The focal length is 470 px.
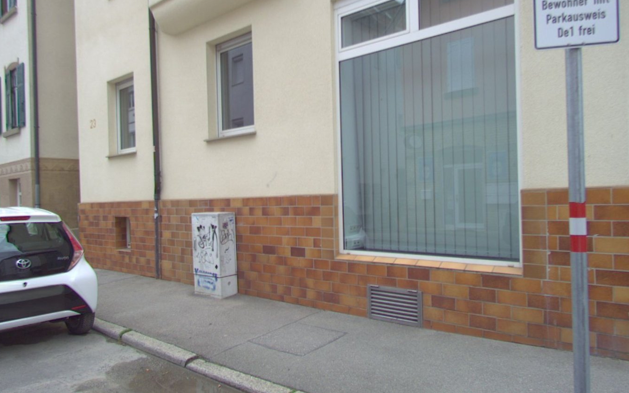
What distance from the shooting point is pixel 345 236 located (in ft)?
17.8

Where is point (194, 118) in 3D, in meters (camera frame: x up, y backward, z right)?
(1.17, -7.04, -1.86)

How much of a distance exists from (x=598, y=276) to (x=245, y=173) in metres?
4.14

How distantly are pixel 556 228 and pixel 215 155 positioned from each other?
14.7 ft

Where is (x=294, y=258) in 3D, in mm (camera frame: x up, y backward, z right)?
(-751, -5735, -256)

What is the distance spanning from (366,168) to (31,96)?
399 inches

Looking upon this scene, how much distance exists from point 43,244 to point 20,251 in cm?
40

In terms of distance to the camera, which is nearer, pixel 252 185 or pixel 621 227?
pixel 621 227

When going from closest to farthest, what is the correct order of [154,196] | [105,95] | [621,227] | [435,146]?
[621,227] < [435,146] < [154,196] < [105,95]

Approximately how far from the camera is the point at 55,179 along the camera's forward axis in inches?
471

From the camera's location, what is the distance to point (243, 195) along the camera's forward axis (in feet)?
20.9

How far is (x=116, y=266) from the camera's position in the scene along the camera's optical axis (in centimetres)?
855

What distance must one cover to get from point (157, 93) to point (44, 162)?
20.1 ft

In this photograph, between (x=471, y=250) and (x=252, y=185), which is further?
(x=252, y=185)

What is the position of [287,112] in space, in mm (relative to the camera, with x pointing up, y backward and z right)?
(1033, -5863, -350)

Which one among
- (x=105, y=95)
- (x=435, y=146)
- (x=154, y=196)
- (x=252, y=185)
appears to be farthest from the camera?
(x=105, y=95)

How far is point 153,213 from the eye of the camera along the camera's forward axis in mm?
7760

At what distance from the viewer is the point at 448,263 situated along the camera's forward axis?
4.58m

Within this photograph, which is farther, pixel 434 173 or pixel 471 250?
pixel 434 173

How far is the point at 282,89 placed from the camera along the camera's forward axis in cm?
592

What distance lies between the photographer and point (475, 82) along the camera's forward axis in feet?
15.7

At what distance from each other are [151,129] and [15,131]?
6715 millimetres

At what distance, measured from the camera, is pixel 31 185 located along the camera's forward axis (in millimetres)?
11491
